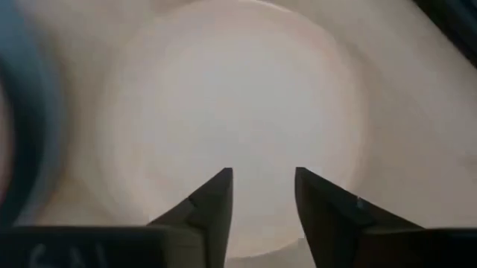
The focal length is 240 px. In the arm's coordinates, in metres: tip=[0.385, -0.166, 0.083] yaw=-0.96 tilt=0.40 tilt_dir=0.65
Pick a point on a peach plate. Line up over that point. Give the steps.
Peach plate: pixel (232, 97)
Going straight down, the gripper lands at: (254, 162)
Offset right in the image ≈ -0.019 m
Offset up in the image ≈ 0.052 m
Image right, in the arm's axes = (cos(yaw), sin(yaw)) = (cos(-0.96), sin(-0.96)) = (0.574, -0.819)
Image up, in the arm's axes = (-sin(yaw), cos(yaw)) = (0.819, 0.574)
Move = offset right × image right + offset up × image up = -0.019 × (0.574, -0.819) + 0.052 × (0.819, 0.574) = (0.032, 0.045) m
New position = tip + move = (0.385, -0.166) + (0.032, 0.045) = (0.417, -0.121) m
Distance to move = √(0.032² + 0.045²) = 0.055 m
Lined up before the move (within 0.02 m)? 0.055 ≥ 0.02, so no
